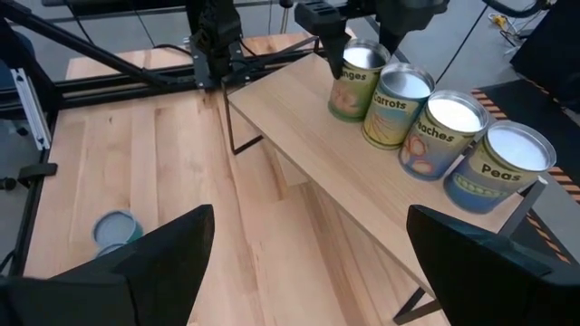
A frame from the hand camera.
Identify whether the small can seen at (512, 154) is left or right of the gripper in the image.
Answer:
Right
how far forward along the tool axis is the small can seen at (512, 154) relative to the finger tips
Answer:
7.6 in
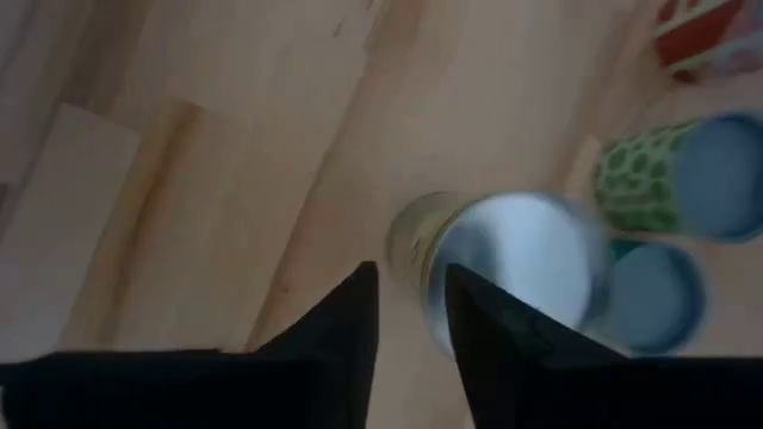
Identify whether the can seen at (520, 237) is left or right of the gripper in the image.
Answer:
Right
how far forward along the tool axis is the can seen at (520, 237) relative to the finger tips
Answer:
1.0 in
